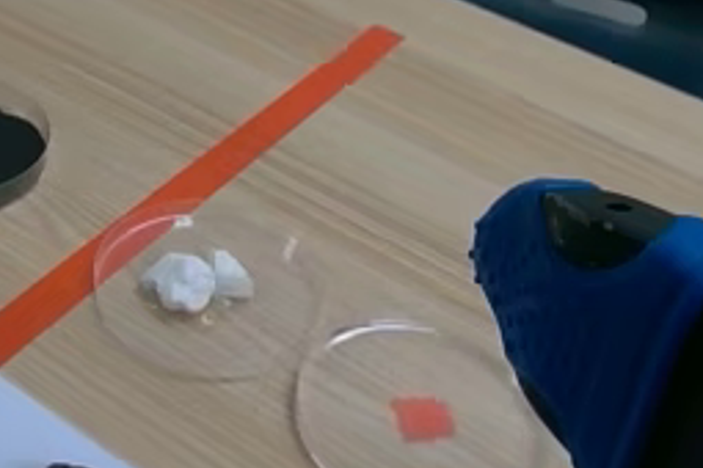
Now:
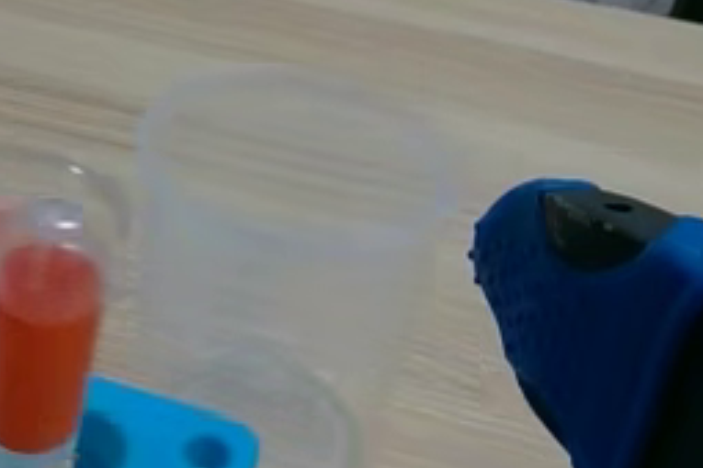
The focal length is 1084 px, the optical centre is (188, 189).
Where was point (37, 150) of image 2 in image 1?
[462, 334]
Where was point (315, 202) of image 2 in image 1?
out of view
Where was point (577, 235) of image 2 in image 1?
on the gripper
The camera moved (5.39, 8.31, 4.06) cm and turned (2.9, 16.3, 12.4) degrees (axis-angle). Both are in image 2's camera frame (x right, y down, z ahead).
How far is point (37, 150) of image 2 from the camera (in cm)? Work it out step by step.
Same point in image 1: (462, 334)
Lens distortion: small
With the camera's turn undone = (462, 334) rotated by (-2.9, -16.3, -12.4) degrees = (181, 356)
Shift in y = 356 - 150 = 206 px
Pixels from centre = 356 - 189 = 167 px
Depth = (focal length × move down - pixels from centre × move ahead) / shift = (1084 × 8.31 - 167 × 4.06) / 206 = (9008.04 - 678.02) / 206 = 8330.02 / 206 = 40.4 cm
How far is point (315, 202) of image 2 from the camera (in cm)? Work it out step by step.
Same point in image 1: out of view, so can't triangulate
Depth by eye ≈ 27.5 cm
